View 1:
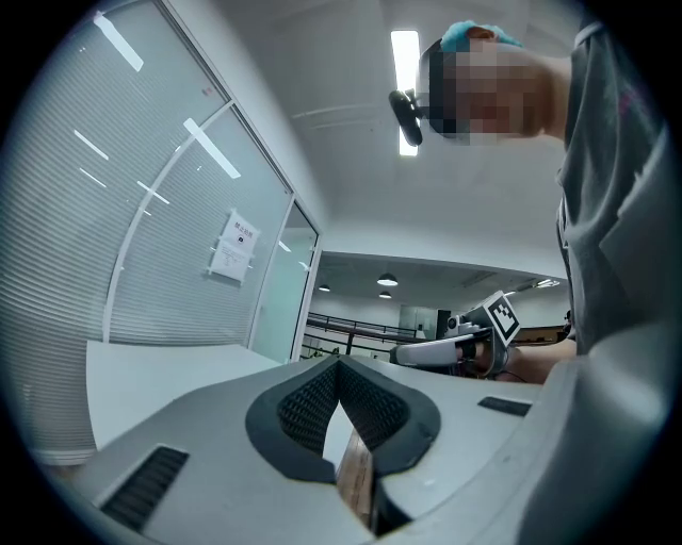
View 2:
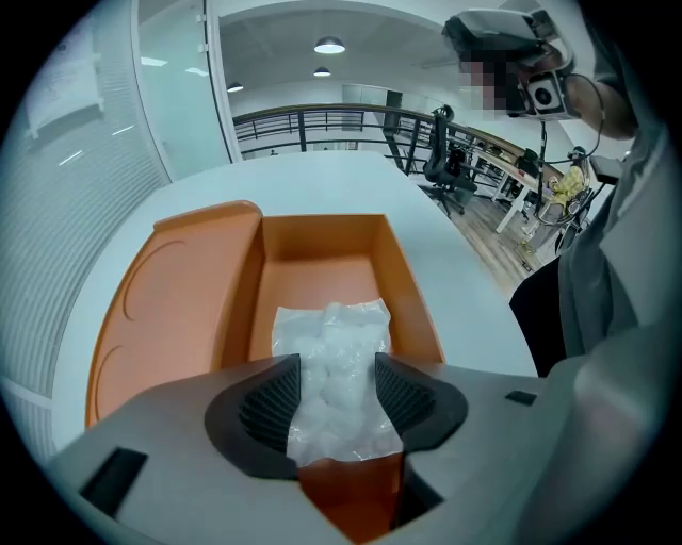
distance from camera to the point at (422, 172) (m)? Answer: About 1.88m.
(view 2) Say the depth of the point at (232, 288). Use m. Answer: About 0.10m.
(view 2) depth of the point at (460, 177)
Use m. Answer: Close to 1.26m.
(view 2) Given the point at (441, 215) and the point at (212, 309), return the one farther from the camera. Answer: It's the point at (441, 215).
